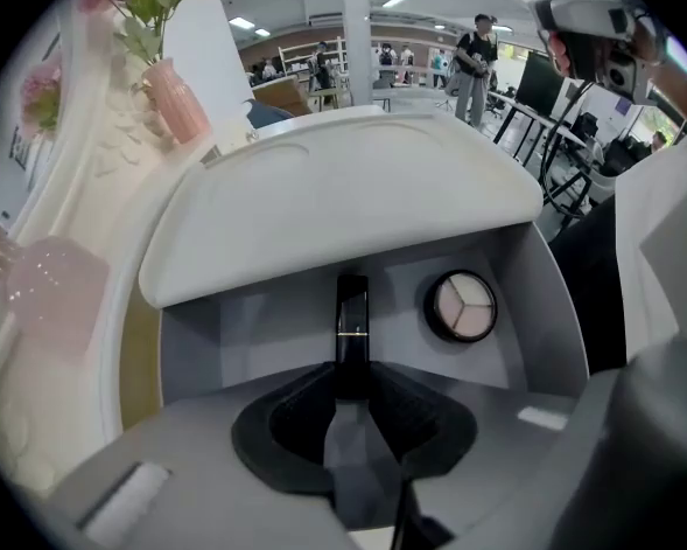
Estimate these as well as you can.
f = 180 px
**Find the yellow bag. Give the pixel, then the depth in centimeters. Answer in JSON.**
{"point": null, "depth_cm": null}

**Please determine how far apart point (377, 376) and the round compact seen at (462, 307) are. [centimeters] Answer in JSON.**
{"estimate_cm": 6}

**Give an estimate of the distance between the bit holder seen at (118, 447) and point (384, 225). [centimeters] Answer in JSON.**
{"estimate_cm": null}

